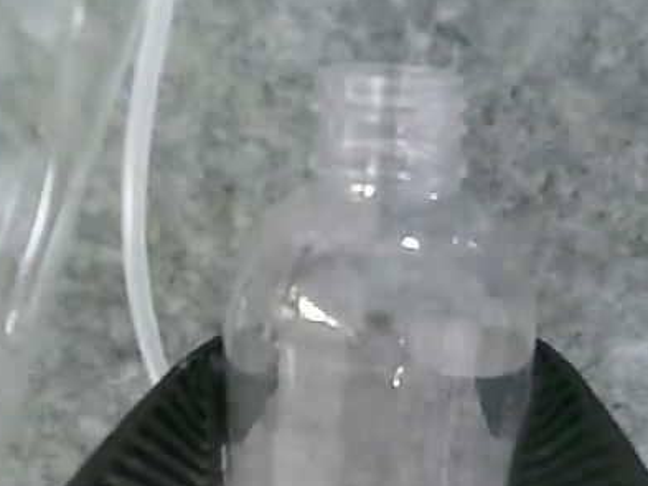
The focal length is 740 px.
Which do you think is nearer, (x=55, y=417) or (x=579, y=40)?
(x=579, y=40)

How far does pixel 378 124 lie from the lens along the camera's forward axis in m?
0.10

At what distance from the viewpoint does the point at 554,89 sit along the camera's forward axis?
107mm

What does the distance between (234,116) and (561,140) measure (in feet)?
0.16

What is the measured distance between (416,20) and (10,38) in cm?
5.6

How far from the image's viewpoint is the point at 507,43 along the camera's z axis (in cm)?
10.5

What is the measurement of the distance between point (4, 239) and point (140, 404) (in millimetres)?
34

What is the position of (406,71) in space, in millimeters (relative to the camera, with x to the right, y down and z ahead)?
(12, -25, 106)

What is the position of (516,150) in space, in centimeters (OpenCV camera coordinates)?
(2.9, -1.4, 11.1)

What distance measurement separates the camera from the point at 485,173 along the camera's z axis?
111 mm

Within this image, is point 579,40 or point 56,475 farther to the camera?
point 56,475

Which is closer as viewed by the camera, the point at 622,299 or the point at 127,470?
the point at 127,470

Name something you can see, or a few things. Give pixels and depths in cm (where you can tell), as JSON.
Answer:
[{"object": "thin tube", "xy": [145, 116], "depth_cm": 11.2}, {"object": "clear bottle", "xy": [389, 233]}]

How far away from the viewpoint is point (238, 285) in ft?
0.38

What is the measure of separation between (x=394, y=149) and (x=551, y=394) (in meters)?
0.04

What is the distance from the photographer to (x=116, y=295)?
122mm

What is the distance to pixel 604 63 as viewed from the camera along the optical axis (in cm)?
10.5

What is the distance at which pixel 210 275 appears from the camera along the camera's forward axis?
12.0cm
